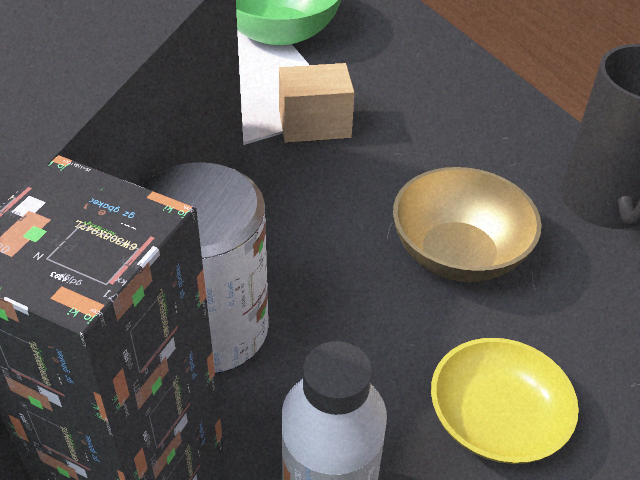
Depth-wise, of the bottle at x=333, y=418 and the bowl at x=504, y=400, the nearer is the bottle.
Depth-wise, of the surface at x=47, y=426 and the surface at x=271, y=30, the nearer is the surface at x=47, y=426.
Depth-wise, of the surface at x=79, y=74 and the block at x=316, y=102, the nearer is the surface at x=79, y=74.
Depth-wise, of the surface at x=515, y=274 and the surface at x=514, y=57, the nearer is the surface at x=515, y=274.
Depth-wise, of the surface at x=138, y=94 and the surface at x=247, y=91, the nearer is the surface at x=138, y=94.
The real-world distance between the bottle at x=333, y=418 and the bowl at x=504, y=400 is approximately 0.162 meters.
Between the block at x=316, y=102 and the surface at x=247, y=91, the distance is 0.093 meters.
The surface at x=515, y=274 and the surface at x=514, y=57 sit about 1.752 meters from each other.
